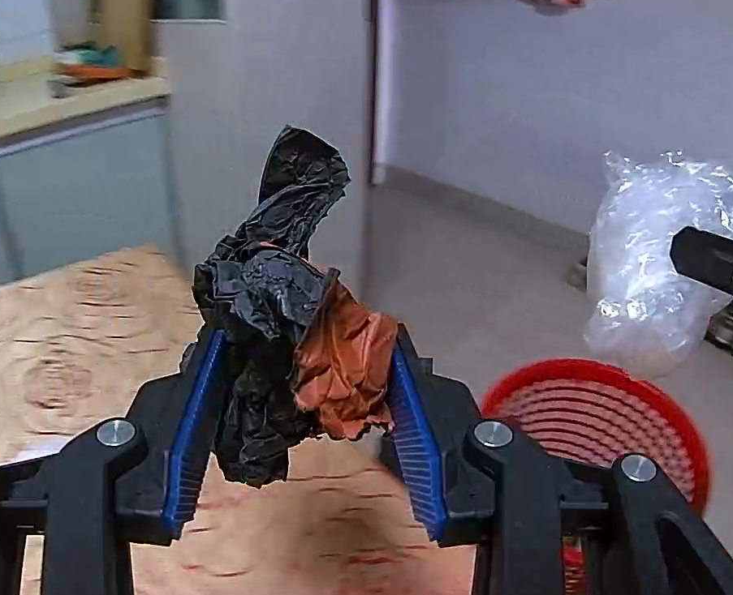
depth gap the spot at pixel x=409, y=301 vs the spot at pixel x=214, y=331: 1528 mm
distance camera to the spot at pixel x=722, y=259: 142 mm
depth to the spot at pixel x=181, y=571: 239 mm
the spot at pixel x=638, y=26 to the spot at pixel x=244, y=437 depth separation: 1243 mm
